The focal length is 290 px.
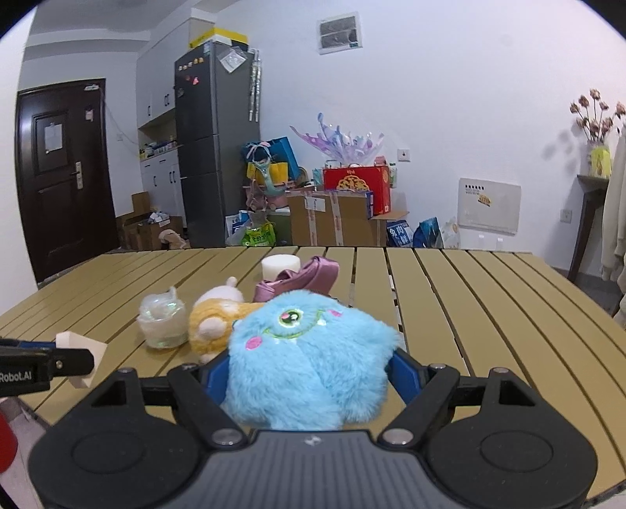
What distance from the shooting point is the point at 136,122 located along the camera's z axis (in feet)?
8.820

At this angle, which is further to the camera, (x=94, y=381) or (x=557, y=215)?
(x=557, y=215)

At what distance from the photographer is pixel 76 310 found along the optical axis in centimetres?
38.4

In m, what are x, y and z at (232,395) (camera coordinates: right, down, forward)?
(-0.033, 0.046, 0.110)

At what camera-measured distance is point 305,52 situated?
5.855 feet

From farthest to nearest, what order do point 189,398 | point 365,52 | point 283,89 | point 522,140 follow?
1. point 283,89
2. point 365,52
3. point 522,140
4. point 189,398

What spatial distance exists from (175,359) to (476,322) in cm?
33.8

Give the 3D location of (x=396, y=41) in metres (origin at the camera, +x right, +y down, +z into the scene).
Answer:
(0.574, -1.681, 1.445)

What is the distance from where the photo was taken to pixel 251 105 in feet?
6.903

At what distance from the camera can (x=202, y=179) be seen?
2.090 meters

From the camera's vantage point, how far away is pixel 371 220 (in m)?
1.517

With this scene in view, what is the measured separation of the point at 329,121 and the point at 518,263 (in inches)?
75.42

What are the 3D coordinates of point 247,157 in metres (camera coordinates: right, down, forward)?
(-0.538, -0.999, 2.139)

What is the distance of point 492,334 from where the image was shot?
10.93 inches

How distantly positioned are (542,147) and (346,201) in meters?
1.353

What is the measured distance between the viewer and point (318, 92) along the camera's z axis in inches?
74.59

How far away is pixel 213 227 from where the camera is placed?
7.215ft

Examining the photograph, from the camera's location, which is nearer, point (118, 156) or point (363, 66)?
point (363, 66)

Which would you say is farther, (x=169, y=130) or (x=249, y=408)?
(x=169, y=130)

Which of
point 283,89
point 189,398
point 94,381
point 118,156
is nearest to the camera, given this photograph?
point 189,398

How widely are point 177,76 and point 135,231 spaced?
1.710 meters

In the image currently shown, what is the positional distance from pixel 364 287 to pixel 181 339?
25.5 centimetres

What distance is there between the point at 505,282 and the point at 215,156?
2.086 m
